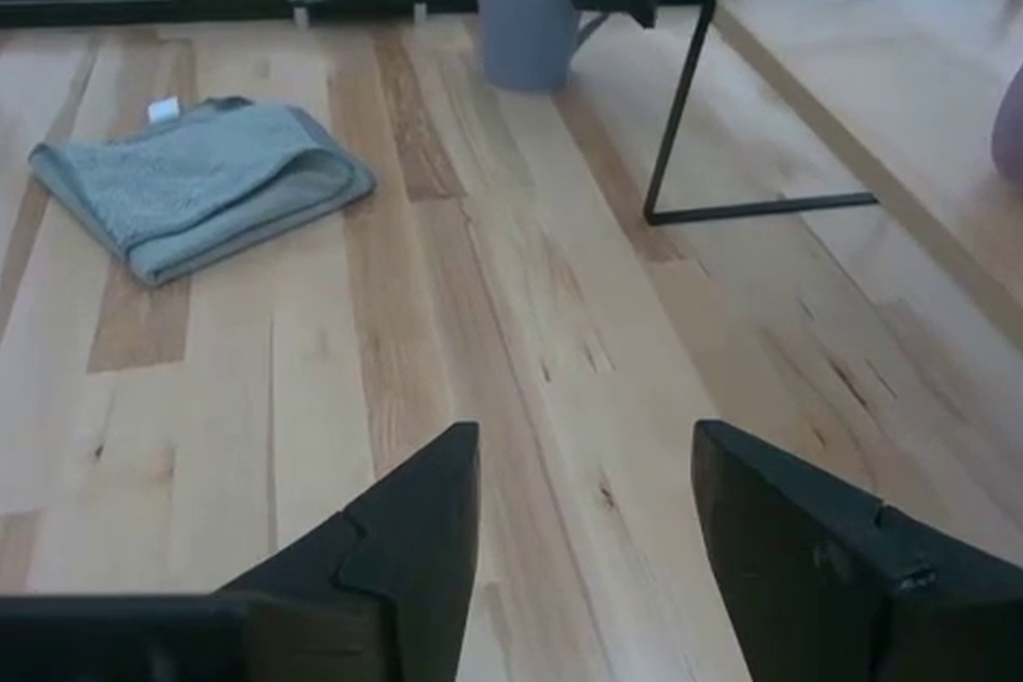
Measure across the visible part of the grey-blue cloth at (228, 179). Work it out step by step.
Real size ≈ 16.0 cm
Edge pixels: (78, 219), (341, 150)
Size in pixels = √((341 - 78)² + (219 - 150)²) = 272 px
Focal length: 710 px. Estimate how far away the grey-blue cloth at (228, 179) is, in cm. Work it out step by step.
Distance = focal length × real size / size in pixels = 710 × 16.0 / 272 = 41.8 cm
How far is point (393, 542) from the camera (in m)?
0.068
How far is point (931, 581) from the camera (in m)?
0.058
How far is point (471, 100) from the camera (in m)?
0.561
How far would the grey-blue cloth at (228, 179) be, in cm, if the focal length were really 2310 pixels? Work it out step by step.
Distance = focal length × real size / size in pixels = 2310 × 16.0 / 272 = 135.9 cm
